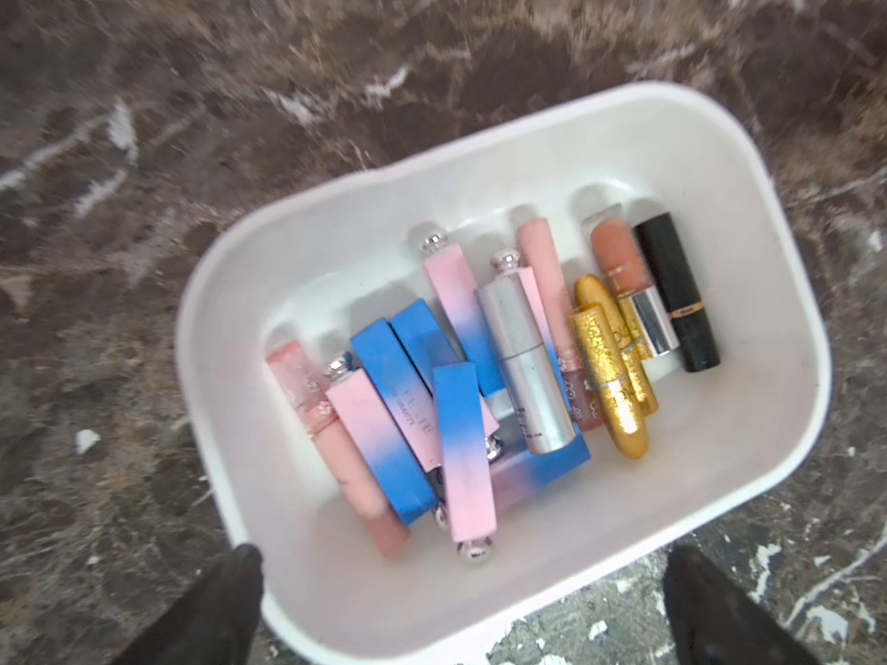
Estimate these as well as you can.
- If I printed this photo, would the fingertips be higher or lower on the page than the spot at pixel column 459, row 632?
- higher
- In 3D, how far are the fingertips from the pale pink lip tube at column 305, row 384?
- 140 mm
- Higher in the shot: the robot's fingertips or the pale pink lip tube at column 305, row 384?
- the pale pink lip tube at column 305, row 384
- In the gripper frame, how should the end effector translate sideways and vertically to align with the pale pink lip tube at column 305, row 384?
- 74 mm left, then 37 mm down
